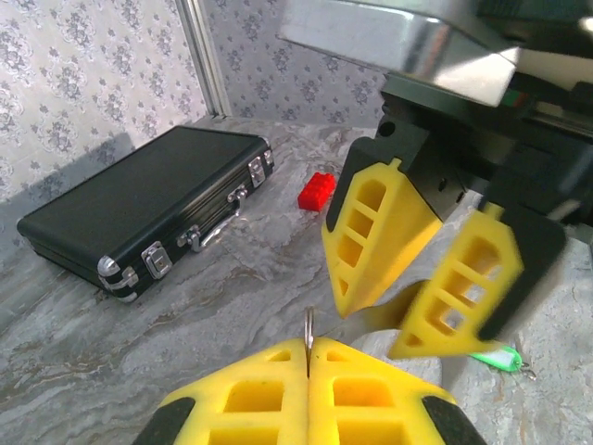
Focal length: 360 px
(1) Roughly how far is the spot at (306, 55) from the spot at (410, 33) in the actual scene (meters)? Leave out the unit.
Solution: 0.740
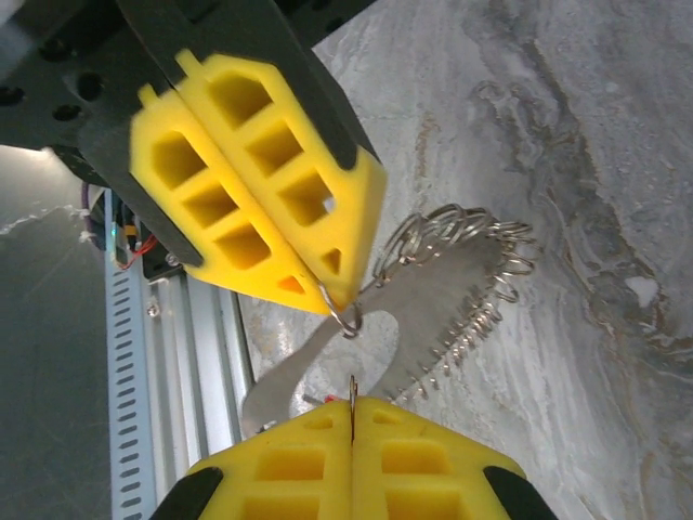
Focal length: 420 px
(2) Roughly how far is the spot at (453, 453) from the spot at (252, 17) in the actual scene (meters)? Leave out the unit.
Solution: 0.085
